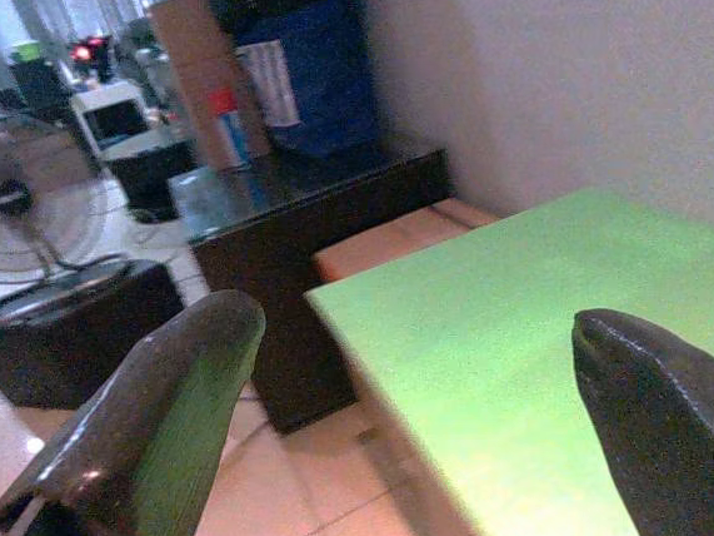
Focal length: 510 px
farther object (the spot at column 635, row 97 | the spot at column 569, row 502) = the spot at column 635, row 97
the spot at column 106, row 421 range from camera = 0.063m
the spot at column 264, row 249 depth (from camera) = 0.918m
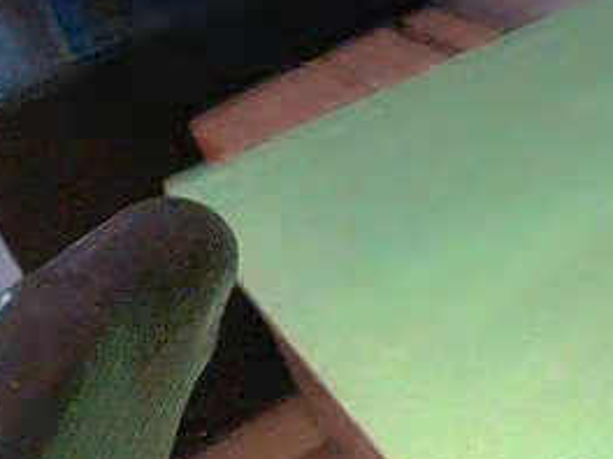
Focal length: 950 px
farther object (the spot at column 275, row 295 | the spot at column 156, row 244) = the spot at column 275, row 295
the spot at column 604, row 3 range from camera = 0.713m
the spot at column 124, row 249 depth (from camera) = 0.090m
